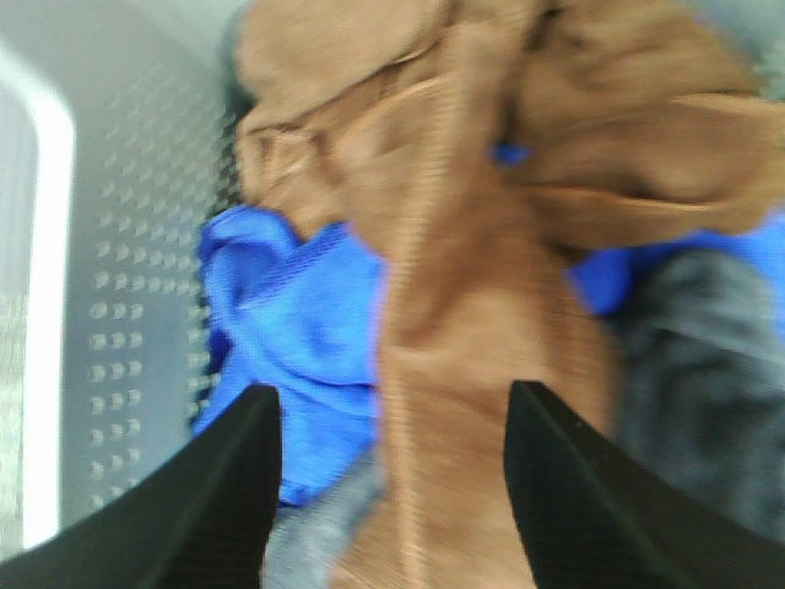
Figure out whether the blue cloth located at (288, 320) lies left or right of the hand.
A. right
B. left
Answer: B
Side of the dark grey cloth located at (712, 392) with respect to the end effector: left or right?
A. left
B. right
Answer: B
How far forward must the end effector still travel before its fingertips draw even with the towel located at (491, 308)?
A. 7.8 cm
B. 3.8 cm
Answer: A
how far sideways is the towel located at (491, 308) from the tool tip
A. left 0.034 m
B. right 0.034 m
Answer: B
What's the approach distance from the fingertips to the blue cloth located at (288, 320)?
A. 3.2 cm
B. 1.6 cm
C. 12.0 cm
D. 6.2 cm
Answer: C
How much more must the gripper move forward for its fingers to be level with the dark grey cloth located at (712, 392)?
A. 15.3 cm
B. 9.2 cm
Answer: B
